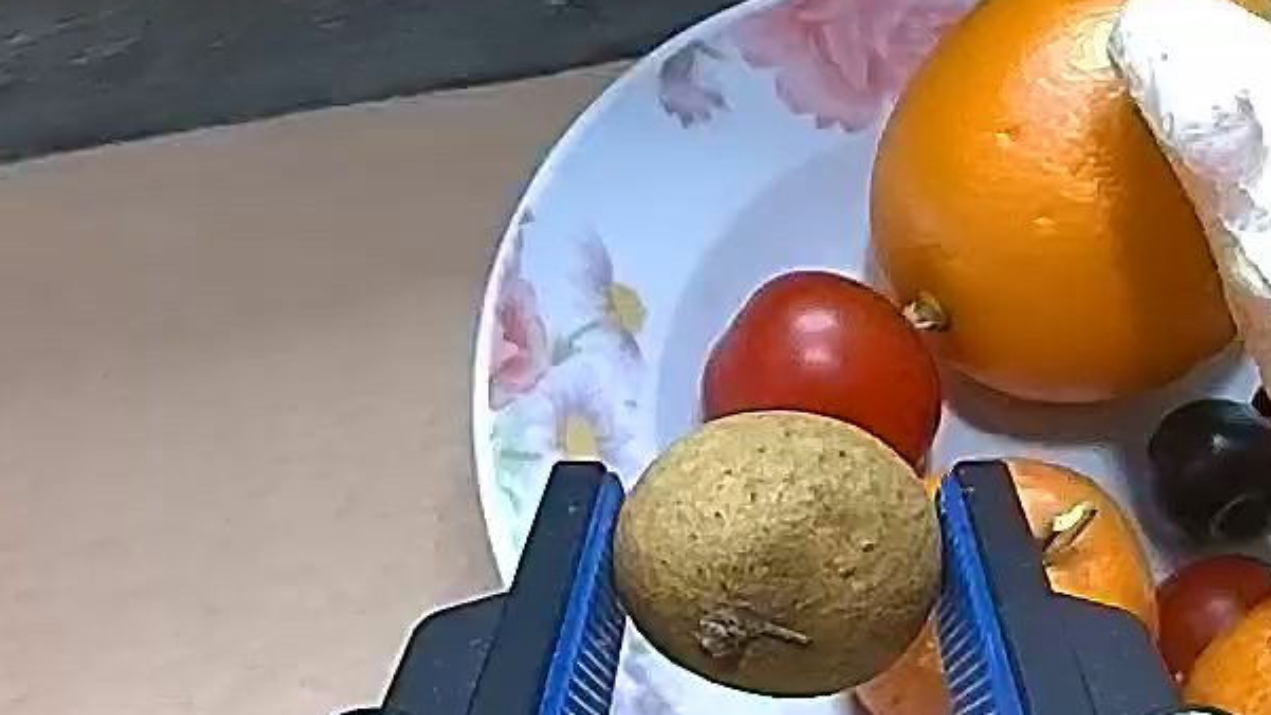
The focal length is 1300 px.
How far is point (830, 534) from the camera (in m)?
0.106
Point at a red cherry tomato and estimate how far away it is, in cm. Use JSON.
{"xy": [823, 364], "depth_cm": 17.2}
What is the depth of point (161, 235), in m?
0.202
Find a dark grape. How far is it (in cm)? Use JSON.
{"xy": [1223, 468], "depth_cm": 17.7}
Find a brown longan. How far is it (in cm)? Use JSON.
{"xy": [777, 555], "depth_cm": 10.5}
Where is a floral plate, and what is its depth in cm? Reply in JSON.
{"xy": [576, 284], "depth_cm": 18.0}
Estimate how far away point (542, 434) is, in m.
0.161
